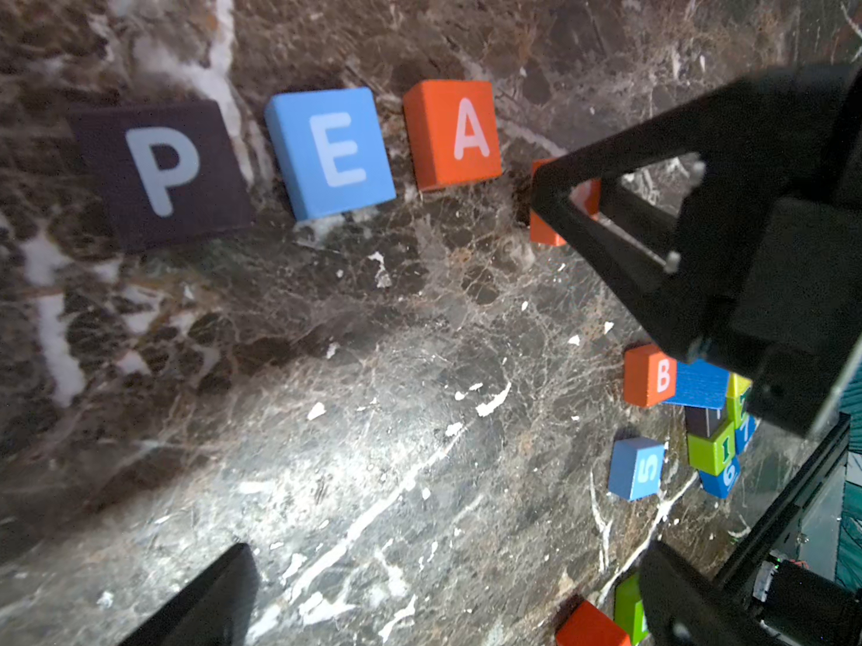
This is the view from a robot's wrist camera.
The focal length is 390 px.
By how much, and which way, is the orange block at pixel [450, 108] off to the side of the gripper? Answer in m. 0.001 right
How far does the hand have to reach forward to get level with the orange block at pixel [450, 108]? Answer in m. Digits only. 0.088
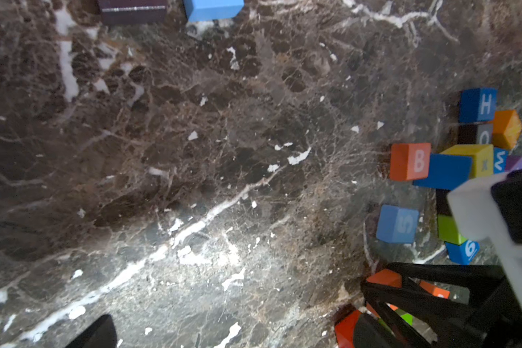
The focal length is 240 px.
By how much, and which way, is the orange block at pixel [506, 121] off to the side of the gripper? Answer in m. 0.292 right
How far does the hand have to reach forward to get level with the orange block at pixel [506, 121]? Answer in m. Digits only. 0.200
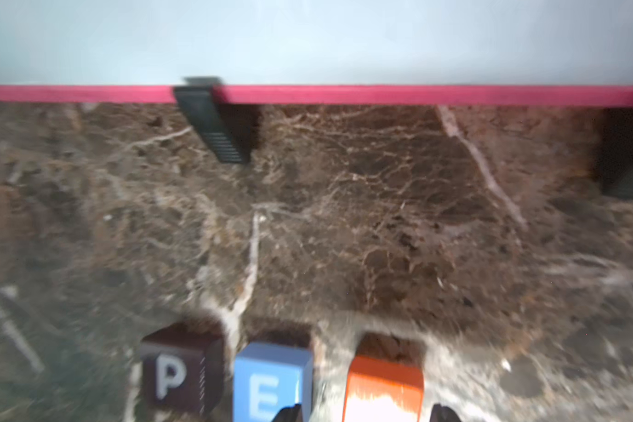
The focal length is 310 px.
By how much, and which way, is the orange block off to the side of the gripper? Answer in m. 0.007 right
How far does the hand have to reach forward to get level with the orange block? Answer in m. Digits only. 0.020
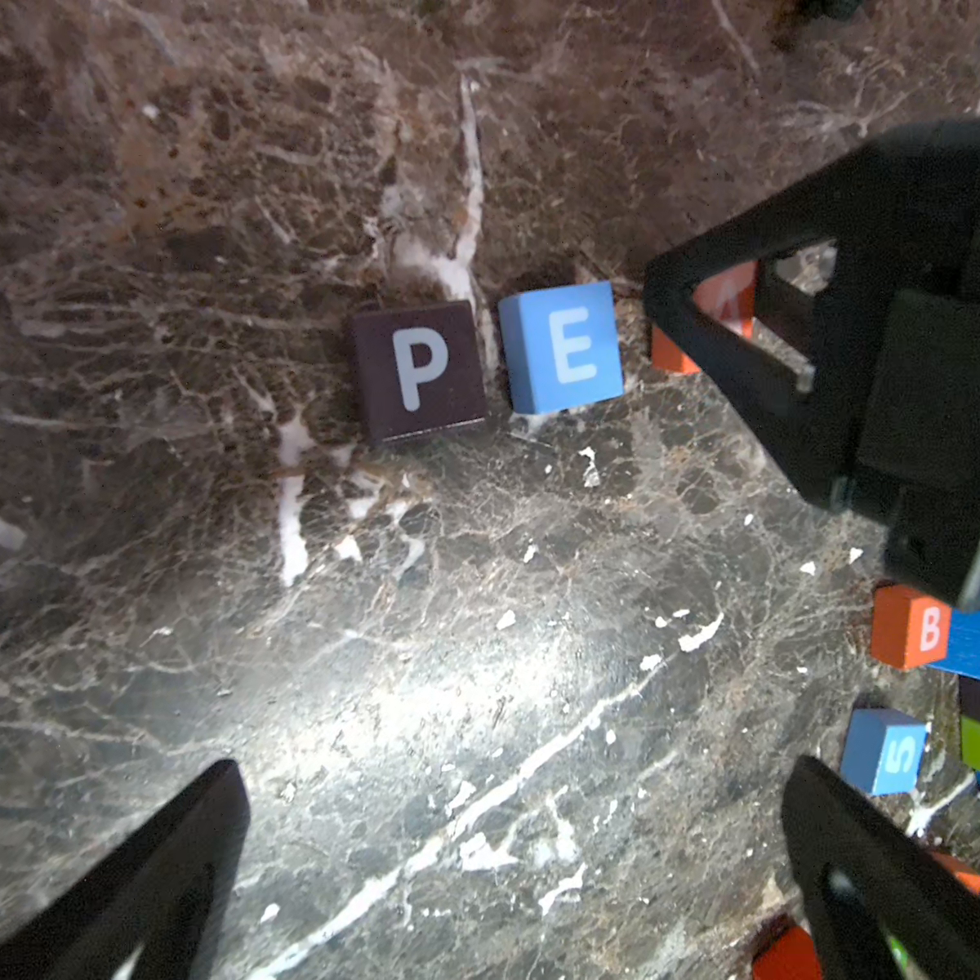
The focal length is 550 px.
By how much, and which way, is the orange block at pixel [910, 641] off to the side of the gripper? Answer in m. 0.167 right
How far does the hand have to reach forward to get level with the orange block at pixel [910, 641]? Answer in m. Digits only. 0.115
